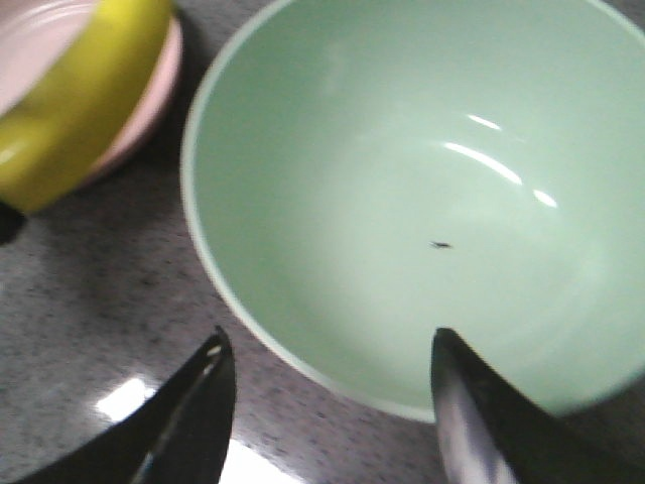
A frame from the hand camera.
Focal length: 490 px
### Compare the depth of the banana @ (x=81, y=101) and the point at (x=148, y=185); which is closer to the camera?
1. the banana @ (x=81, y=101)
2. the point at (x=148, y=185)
1

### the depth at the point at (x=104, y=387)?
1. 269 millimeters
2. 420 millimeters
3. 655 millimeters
1

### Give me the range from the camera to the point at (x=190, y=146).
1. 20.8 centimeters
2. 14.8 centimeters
1

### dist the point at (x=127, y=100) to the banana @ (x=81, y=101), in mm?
17 millimeters

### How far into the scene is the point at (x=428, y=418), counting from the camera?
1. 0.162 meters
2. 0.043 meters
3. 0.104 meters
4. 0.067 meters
1

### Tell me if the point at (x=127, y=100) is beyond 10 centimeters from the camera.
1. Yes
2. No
1

